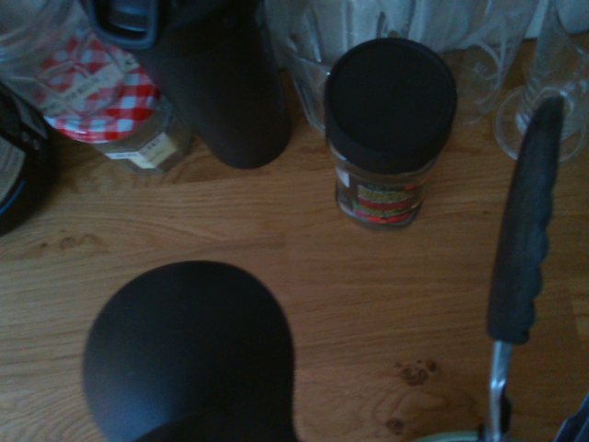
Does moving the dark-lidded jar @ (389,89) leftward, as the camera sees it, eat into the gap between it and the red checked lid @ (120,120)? Yes
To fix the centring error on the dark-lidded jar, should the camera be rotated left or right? Right
